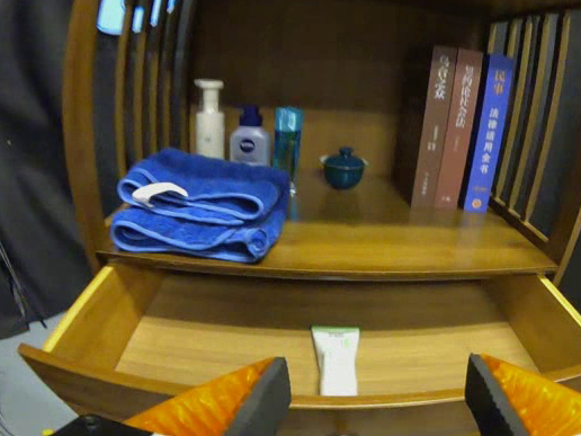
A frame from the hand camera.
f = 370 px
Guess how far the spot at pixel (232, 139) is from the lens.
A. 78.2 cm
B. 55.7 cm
B

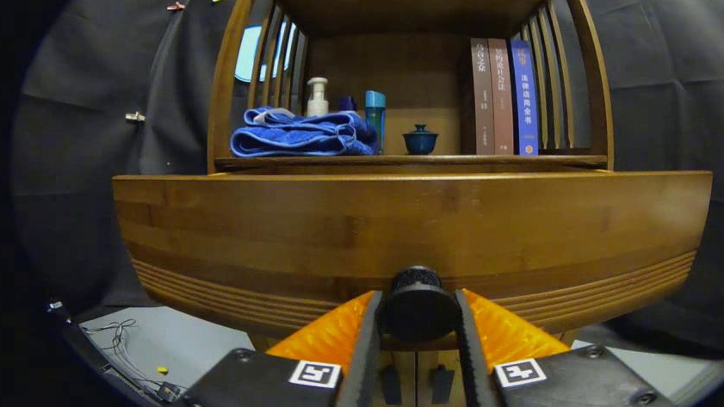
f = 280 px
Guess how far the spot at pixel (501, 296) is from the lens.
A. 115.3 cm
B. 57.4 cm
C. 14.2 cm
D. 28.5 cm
C

